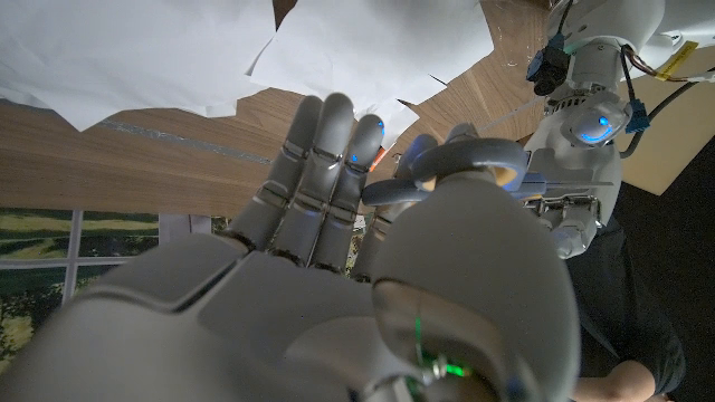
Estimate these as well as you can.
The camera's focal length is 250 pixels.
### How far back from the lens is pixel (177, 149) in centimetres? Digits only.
37.1

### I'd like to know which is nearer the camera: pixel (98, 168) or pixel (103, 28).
pixel (103, 28)

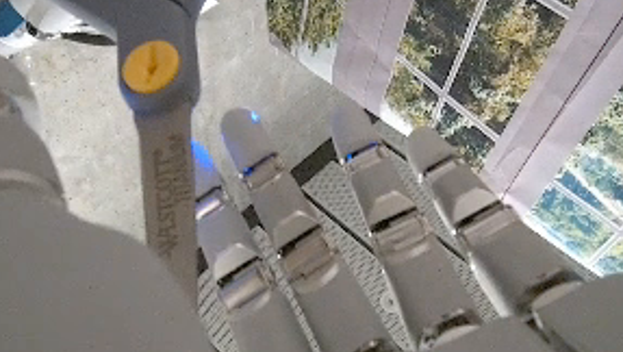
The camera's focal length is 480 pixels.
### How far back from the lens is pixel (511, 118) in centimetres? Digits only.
75.8

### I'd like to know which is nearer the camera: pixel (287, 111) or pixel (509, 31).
pixel (509, 31)

